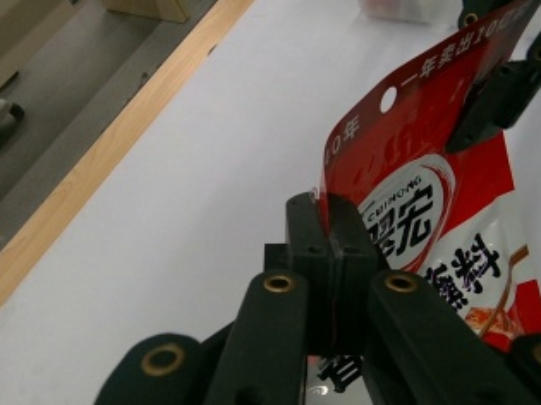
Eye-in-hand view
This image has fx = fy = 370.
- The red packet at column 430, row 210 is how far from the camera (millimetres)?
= 161
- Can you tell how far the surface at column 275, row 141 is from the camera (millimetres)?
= 377
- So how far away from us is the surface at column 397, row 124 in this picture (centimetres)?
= 10.9
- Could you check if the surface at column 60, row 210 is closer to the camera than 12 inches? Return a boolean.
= False
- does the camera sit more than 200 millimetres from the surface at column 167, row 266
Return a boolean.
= True
